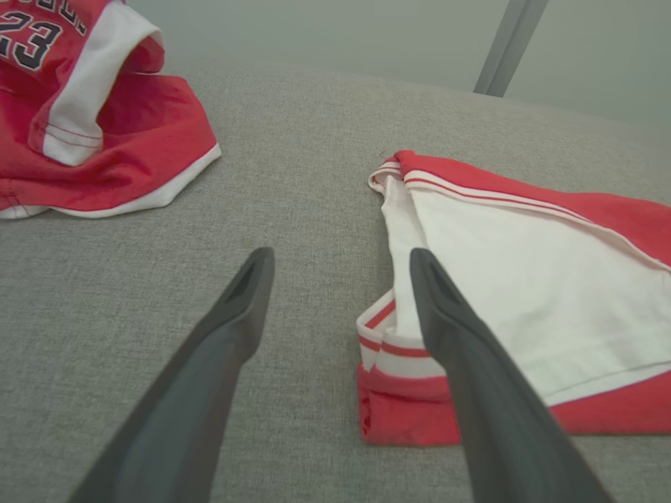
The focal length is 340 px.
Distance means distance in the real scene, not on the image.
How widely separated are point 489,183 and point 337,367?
0.15 meters

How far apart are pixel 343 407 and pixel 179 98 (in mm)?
213

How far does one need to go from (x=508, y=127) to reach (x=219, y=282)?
12.50 inches

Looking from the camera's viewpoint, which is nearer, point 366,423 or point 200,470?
point 200,470

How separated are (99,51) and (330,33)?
1.969ft

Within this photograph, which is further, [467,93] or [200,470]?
[467,93]

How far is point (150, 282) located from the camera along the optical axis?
164 millimetres

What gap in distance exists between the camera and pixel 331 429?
140 mm

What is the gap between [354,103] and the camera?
1.071ft

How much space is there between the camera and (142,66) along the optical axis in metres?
0.20

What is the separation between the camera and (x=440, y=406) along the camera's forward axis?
0.14 meters

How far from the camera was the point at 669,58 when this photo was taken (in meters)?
0.66

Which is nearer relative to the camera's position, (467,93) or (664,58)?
(467,93)

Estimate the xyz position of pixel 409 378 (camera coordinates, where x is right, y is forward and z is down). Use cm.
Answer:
(2.8, 13.2, 4.8)

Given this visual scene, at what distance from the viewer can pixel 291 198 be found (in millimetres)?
215

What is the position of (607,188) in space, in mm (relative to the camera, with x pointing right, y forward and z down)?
(224, 277, -52)

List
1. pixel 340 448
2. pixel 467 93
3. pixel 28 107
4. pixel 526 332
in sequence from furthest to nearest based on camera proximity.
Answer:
1. pixel 467 93
2. pixel 28 107
3. pixel 526 332
4. pixel 340 448

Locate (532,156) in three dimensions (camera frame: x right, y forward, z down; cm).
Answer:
(17.3, 29.7, -8.3)

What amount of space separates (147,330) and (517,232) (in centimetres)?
19.4

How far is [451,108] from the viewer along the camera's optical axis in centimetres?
35.4

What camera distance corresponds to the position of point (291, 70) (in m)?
0.38

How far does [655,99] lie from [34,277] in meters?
1.08

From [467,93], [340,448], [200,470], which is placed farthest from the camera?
[467,93]
